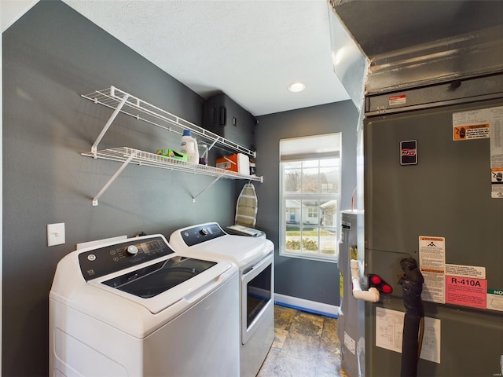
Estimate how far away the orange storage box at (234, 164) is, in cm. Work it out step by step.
Edges: (215, 159), (249, 169)
Actual size ~ 39.6 cm
Size in the image = sqrt((249 - 215)**2 + (169 - 159)**2) = 35 px
Focal length ~ 200 px
Depth = focal length * actual size / size in the image = 200 * 39.6 / 35 = 226.3 cm
